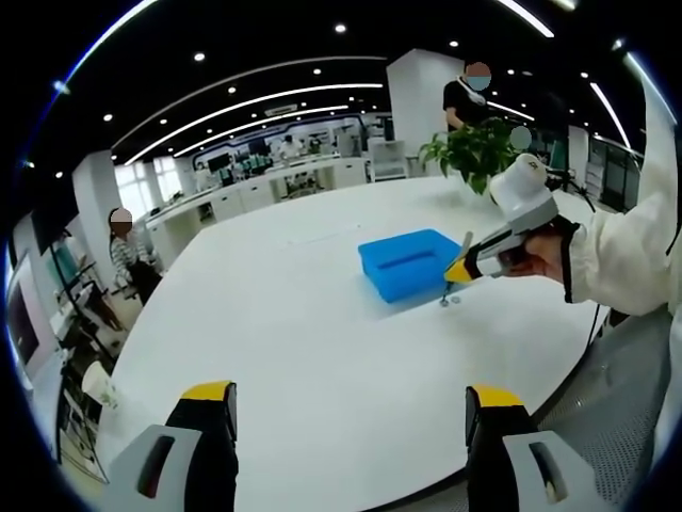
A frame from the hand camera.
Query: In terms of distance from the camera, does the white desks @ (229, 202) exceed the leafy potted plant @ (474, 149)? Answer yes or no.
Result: Yes.
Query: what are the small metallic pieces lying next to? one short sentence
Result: They're next to the blue plastic bin.
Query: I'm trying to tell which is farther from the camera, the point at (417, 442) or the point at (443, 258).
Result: The point at (443, 258).
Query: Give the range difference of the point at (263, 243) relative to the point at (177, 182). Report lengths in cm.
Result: -363.1cm.
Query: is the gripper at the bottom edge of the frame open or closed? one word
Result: Open
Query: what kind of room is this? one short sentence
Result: It's a large open office or lab space with a dark ceiling and strip lights.
